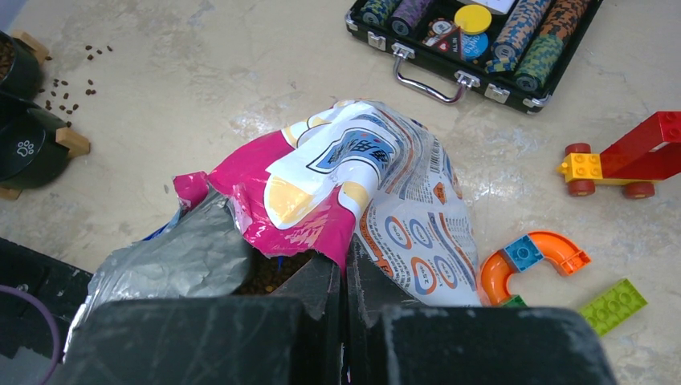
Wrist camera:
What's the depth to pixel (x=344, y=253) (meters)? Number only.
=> 0.114
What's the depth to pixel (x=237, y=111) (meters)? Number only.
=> 0.518
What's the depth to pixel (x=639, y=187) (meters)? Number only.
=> 0.402
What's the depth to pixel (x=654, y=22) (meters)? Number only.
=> 0.481
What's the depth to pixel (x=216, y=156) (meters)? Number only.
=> 0.501
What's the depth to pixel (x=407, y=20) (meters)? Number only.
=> 0.479
